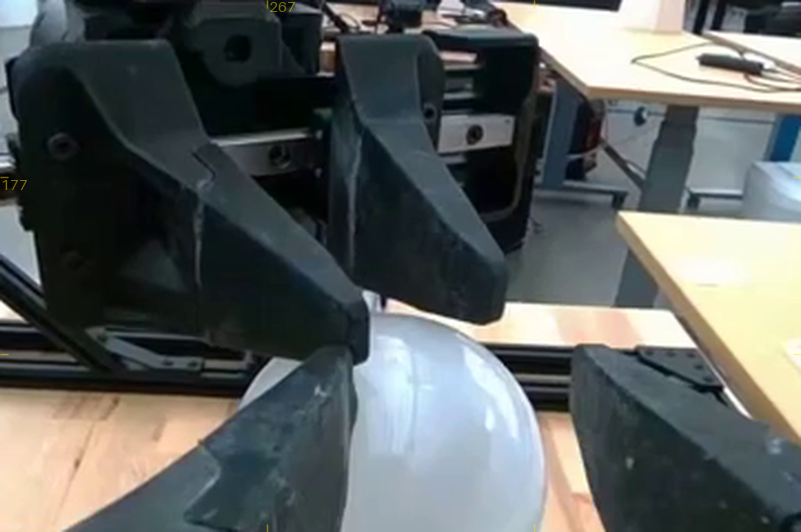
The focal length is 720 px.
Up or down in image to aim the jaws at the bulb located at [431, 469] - Down.
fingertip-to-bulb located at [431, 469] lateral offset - Left by 5 millimeters.
